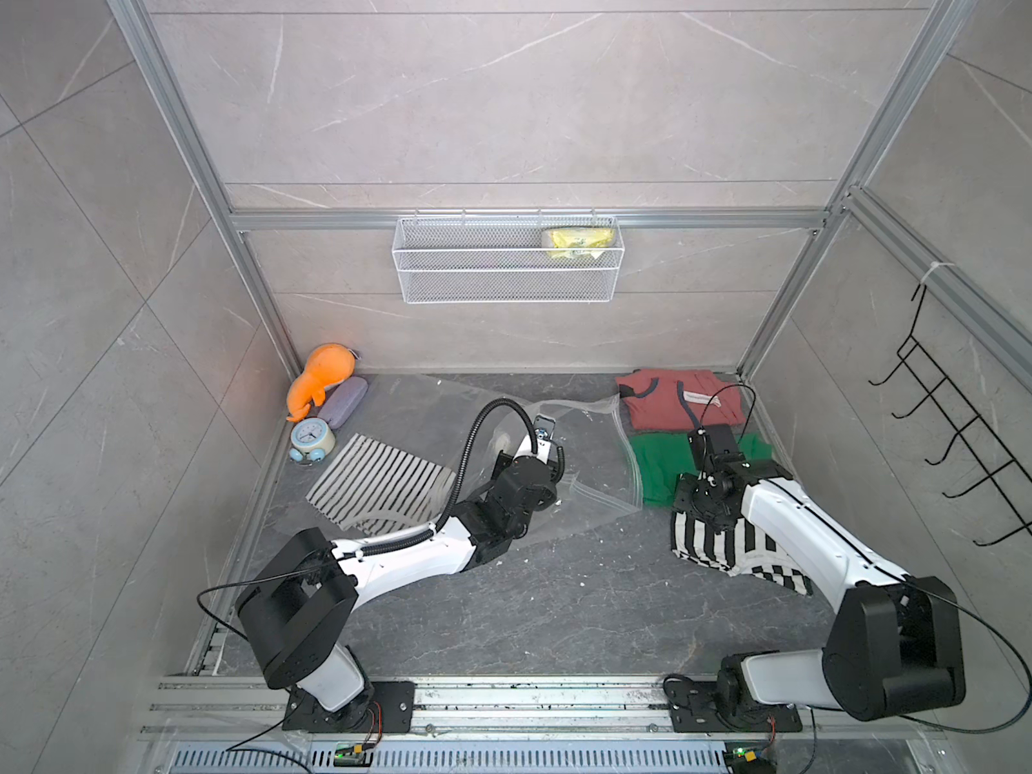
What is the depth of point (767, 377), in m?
1.217
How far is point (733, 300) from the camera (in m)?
1.114
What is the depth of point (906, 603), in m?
0.458
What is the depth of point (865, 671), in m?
0.422
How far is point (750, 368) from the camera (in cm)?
124.4
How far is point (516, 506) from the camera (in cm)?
63.2
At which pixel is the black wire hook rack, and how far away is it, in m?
(994, 463), 0.659 m
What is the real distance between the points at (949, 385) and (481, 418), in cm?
71.6
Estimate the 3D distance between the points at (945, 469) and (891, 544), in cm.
18.3
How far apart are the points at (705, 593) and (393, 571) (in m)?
0.642
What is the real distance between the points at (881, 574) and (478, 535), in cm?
42.5
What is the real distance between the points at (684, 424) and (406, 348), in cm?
71.1
